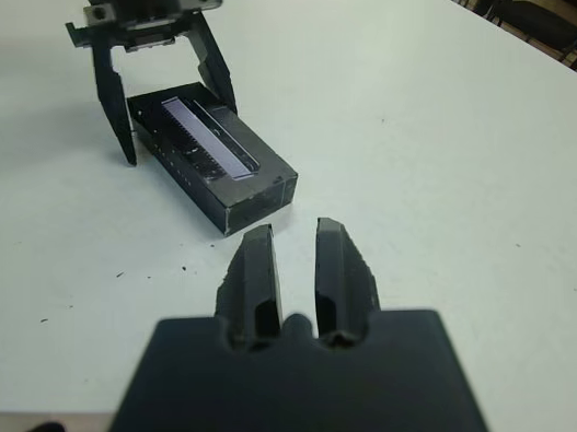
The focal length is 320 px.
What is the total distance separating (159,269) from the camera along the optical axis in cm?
17.7

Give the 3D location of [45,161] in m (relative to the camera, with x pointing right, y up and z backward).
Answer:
(-0.152, 0.034, -0.213)

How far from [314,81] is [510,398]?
300 millimetres

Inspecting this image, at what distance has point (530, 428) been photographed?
0.150m

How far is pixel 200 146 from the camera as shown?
210 millimetres

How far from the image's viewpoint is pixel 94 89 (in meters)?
0.267

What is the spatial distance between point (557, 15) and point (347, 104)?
2.753 meters

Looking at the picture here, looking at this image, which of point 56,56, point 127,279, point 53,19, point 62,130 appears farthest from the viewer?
point 53,19

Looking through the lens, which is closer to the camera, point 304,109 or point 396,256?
point 396,256

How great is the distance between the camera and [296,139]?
267 millimetres

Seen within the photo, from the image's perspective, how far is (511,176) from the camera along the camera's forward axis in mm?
285

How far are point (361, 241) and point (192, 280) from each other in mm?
108

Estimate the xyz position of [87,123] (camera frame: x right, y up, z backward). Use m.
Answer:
(-0.141, 0.065, -0.241)

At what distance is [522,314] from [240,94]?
10.72 inches

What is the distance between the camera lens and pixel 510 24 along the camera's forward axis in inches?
81.43

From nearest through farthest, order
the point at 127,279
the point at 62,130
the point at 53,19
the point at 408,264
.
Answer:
the point at 127,279 → the point at 408,264 → the point at 62,130 → the point at 53,19

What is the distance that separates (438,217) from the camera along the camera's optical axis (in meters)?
0.236

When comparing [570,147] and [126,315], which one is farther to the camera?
[570,147]

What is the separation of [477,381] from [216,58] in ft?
0.854

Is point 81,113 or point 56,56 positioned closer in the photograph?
point 81,113

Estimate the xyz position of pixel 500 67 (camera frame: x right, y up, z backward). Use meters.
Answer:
(0.286, 0.200, -0.438)

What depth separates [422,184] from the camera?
258mm

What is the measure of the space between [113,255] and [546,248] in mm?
295
